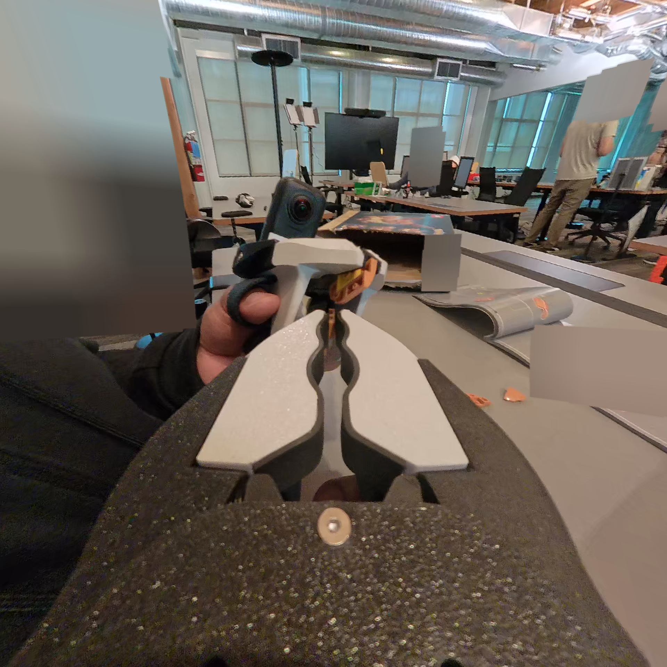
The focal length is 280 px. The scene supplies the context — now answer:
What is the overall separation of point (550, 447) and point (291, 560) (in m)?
0.249

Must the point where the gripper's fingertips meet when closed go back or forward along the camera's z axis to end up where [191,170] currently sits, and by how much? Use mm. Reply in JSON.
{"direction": "forward", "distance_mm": 2378}

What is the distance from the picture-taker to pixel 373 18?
4.254 m

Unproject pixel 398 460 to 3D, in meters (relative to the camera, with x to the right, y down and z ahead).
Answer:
(0.015, 0.029, 0.065)

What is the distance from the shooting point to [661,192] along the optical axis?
9.584 ft

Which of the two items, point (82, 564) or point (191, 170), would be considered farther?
point (191, 170)

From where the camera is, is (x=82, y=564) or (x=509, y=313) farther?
(x=509, y=313)

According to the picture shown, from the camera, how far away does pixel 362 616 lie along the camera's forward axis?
4.0cm

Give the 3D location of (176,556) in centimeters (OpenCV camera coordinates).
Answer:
(-2.6, 3.6, 4.5)

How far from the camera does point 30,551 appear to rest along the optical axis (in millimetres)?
102

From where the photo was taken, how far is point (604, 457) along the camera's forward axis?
8.21 inches

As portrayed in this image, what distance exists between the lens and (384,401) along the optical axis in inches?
3.15

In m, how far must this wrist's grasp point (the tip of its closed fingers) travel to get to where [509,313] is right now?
0.283

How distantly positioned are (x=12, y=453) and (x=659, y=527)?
338mm

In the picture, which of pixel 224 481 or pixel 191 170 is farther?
pixel 191 170

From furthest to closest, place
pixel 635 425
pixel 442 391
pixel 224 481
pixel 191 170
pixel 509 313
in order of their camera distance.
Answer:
pixel 191 170, pixel 509 313, pixel 635 425, pixel 442 391, pixel 224 481

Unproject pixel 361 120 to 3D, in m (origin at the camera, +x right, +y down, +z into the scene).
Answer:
(0.485, -3.692, 4.856)

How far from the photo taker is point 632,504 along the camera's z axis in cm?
17.9

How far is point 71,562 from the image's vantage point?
0.367 feet

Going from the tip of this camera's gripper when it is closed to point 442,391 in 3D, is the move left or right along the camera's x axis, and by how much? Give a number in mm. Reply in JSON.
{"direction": "right", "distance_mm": 33}

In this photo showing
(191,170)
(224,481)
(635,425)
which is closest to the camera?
(224,481)

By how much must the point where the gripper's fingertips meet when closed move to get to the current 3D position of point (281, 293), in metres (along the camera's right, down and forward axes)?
(-0.029, -0.014, 0.016)

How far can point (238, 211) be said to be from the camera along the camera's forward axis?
1829 millimetres

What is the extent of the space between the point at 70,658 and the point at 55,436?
0.142 metres

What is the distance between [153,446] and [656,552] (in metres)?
0.260

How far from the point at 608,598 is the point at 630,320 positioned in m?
0.402

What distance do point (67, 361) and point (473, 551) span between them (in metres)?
0.230
